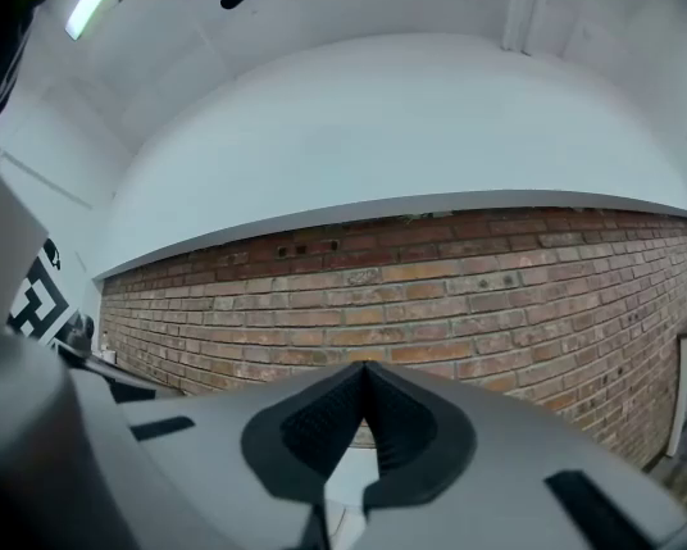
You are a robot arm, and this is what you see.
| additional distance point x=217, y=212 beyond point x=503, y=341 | 20.2 centimeters |
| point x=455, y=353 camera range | 46.8 centimeters |
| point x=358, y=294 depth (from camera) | 58.3 centimeters |
